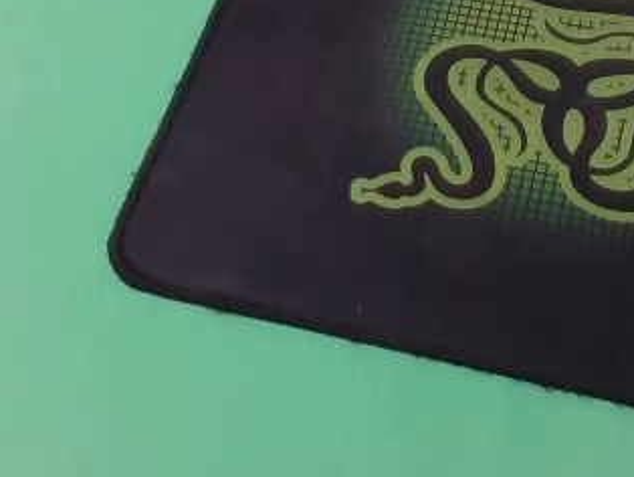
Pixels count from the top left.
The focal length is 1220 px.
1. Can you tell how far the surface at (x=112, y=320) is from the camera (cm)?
39
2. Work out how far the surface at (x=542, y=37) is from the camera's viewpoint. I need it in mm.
424
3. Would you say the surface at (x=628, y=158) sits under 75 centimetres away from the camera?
Yes
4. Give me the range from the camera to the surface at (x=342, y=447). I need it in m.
0.37
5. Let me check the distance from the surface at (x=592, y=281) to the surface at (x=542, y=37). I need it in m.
0.10
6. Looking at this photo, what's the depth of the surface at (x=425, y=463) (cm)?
36
